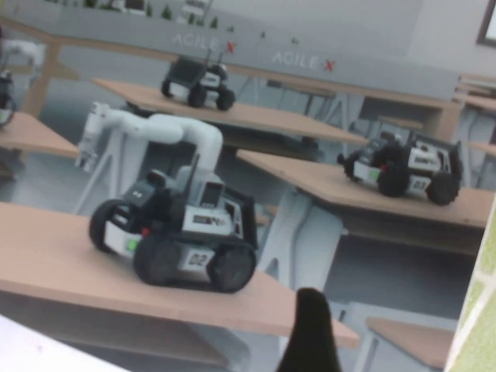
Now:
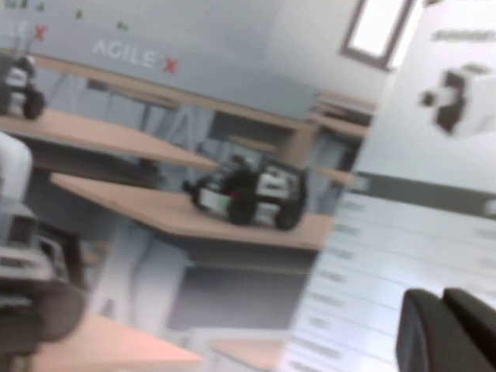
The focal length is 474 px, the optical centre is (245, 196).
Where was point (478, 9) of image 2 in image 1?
out of view
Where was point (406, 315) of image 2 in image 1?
on the gripper
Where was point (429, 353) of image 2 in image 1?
on the gripper
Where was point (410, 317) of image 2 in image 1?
on the gripper
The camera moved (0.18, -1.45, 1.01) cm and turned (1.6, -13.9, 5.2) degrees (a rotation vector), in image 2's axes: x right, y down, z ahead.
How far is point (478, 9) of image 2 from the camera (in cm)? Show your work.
In image 1: out of view, so can't triangulate
Estimated depth ≈ 14.6 cm
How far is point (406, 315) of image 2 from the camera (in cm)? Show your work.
In image 1: it moves with the camera, so can't triangulate
Estimated depth ≈ 11.2 cm
